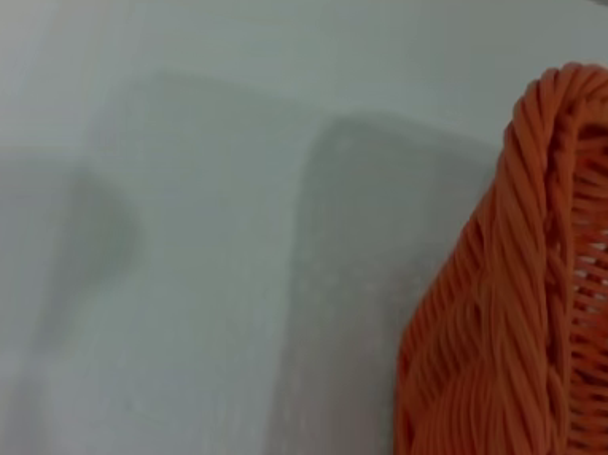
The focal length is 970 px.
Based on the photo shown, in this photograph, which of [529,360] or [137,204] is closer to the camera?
[529,360]

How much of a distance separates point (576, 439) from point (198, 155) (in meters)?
0.150

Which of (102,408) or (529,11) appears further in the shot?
(529,11)

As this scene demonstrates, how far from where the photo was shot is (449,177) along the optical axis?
0.352 metres

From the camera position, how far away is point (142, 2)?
32.9 centimetres

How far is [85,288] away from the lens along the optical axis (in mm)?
278

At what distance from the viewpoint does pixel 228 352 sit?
287mm

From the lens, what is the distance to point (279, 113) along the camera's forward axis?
13.12 inches

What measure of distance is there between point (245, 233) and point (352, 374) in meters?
0.056

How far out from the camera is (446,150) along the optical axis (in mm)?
357

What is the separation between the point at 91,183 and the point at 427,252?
0.116m

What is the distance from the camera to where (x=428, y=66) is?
14.61 inches

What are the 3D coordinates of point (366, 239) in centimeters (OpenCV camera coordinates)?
(2.1, 0.4, 32.6)

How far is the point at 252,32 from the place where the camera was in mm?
343

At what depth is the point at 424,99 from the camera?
1.191 ft

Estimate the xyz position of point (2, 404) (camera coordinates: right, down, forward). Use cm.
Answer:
(-8.0, 4.7, 25.3)

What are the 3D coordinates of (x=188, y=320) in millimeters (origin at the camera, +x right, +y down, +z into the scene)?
(-34, 28, 286)

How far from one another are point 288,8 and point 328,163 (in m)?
0.062

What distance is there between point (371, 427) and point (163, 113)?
0.120m

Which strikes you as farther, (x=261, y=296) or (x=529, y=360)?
(x=261, y=296)
